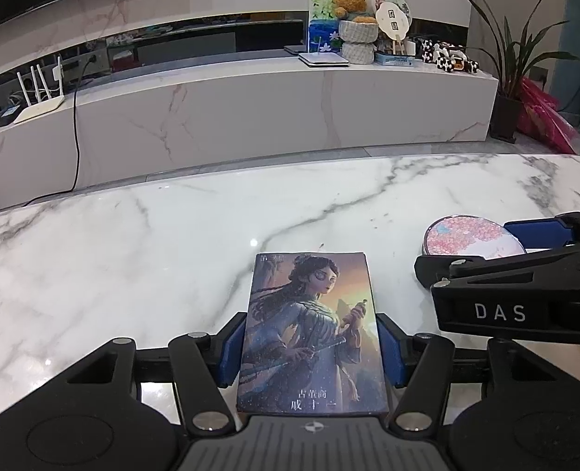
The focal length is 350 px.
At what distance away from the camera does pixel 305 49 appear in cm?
120.7

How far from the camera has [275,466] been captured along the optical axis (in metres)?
0.048

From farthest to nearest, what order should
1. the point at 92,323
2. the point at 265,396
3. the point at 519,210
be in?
1. the point at 519,210
2. the point at 92,323
3. the point at 265,396

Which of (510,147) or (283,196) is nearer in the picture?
(283,196)

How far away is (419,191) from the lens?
276 mm

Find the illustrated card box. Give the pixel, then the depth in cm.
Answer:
(312, 336), 11.6 cm

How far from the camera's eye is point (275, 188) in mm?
281

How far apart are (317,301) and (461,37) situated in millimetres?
1547

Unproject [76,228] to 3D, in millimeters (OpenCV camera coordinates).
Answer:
(-181, -6, 251)

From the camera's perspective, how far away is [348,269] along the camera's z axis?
140mm

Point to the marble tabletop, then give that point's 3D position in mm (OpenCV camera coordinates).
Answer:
(126, 253), at (-117, 13, 227)

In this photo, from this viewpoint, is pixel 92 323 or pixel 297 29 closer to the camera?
pixel 92 323

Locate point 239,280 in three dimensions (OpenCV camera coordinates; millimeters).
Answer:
(-31, 27, 207)

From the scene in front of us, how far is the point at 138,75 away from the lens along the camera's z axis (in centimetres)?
113.3

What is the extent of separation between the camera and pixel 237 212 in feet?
0.850

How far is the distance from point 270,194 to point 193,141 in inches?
37.29

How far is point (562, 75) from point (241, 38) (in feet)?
5.783

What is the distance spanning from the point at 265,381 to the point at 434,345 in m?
0.054

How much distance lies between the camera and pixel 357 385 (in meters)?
0.100
